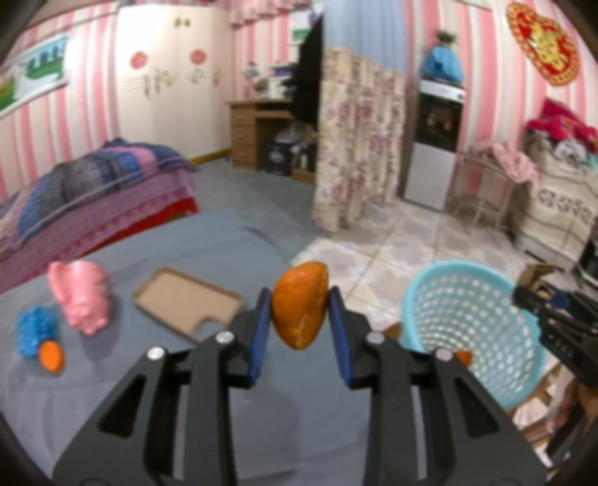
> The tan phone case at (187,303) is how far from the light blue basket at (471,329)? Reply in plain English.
A straight line from the light blue basket at (471,329) to the tan phone case at (187,303) would be 47.6 cm long.
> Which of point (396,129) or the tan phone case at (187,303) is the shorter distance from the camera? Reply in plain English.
Between the tan phone case at (187,303) and point (396,129), the nearer to the camera turns out to be the tan phone case at (187,303).
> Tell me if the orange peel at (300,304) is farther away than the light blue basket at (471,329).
no
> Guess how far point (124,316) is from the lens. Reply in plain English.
Along the camera's viewing axis, point (124,316) is 21.7 cm out.
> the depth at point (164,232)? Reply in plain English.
From the lens, point (164,232) is about 35.9 cm away.
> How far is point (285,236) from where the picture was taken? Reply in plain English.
The picture puts point (285,236) at a depth of 128.0 cm.
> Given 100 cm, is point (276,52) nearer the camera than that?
no
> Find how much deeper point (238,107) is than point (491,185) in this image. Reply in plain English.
The depth of point (238,107) minus the depth of point (491,185) comes out to 61.3 cm.
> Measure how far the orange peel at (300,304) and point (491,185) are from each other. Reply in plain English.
The actual distance between the orange peel at (300,304) and point (491,185) is close to 213.0 cm.
